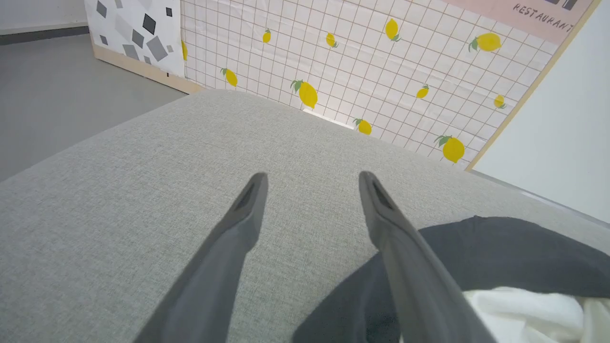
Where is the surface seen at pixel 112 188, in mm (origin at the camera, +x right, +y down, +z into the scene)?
(-179, 26, 214)

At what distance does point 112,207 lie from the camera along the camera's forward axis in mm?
199

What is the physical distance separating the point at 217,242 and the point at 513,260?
0.944 ft

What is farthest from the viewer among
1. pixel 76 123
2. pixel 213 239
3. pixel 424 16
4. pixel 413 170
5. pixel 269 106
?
pixel 76 123

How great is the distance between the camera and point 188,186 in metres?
0.233

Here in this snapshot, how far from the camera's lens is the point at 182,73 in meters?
1.059

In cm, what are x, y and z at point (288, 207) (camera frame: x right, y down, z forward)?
(-1.4, 4.6, 23.5)

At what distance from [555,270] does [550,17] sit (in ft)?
2.548

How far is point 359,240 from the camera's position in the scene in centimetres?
22.0

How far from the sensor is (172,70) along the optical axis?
3.504ft

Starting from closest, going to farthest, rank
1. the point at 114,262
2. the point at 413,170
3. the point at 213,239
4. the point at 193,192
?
1. the point at 213,239
2. the point at 114,262
3. the point at 193,192
4. the point at 413,170

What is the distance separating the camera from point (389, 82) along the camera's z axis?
0.819 meters

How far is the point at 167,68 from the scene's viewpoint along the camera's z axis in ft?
3.502

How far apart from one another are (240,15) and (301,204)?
0.872 metres

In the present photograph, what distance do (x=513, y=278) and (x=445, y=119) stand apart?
739 mm

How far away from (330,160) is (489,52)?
0.729 metres

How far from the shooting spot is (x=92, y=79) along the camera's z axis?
104.6cm

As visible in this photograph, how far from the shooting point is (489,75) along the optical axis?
716 millimetres

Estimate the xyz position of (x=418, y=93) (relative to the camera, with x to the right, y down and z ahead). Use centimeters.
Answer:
(40.3, -24.0, 80.8)

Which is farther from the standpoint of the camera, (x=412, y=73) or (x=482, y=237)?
(x=412, y=73)

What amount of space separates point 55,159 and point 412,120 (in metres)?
0.927

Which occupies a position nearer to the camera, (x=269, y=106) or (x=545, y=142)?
(x=269, y=106)

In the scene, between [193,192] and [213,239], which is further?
[193,192]
